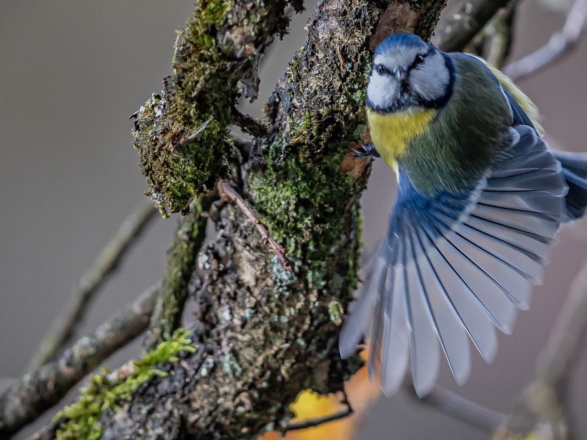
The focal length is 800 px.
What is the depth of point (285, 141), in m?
0.158
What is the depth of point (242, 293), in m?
0.169
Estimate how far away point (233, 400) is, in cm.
17.4
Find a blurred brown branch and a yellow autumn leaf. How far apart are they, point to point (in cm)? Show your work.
Blurred brown branch: pixel (93, 283), depth ≈ 23.9 cm
Yellow autumn leaf: pixel (313, 436), depth ≈ 25.2 cm
Difference across the image ≈ 8.3 cm
Depth difference = 25.2 - 23.9 = 1.3 cm
Total distance = √(difference across the image² + depth difference²) = √(8.3² + 1.3²) = 8.4 cm
